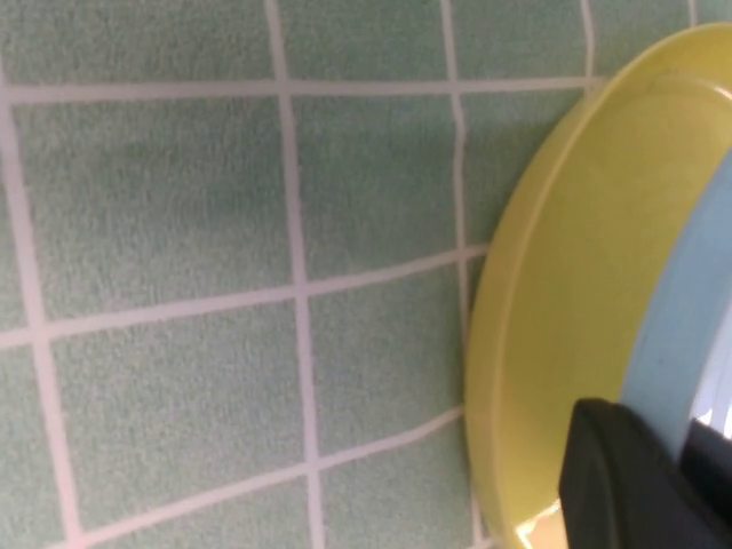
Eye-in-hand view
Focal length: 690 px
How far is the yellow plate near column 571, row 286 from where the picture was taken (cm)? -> Roughly 20 centimetres.
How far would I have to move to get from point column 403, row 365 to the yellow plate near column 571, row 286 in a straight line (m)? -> Roughly 0.06 metres.
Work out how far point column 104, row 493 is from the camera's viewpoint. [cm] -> Roughly 14 centimetres.
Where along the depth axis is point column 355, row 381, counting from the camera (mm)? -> Roughly 168 millimetres.
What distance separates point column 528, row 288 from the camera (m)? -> Roughly 0.19 metres.
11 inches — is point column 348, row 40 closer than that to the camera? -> Yes.
